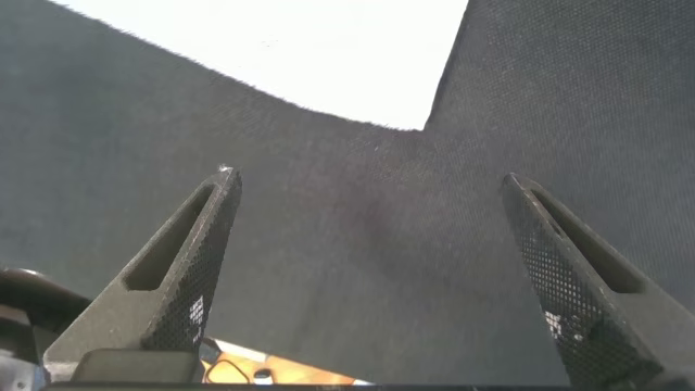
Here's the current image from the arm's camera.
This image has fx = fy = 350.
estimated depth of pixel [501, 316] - 9.8 in
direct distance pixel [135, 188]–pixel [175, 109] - 2.5 in
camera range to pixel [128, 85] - 8.2 in
